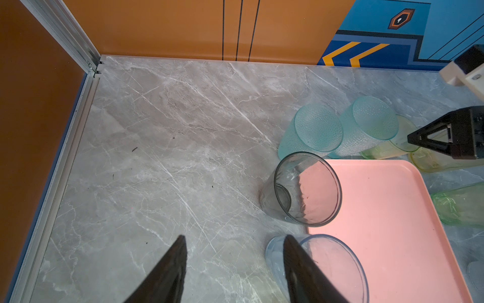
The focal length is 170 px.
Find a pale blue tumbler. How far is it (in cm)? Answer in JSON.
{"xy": [368, 120], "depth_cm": 27.5}
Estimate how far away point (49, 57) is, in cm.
34.1
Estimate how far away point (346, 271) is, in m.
0.178
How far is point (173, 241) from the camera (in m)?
0.289
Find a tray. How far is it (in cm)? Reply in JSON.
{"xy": [387, 224], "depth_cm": 32.9}
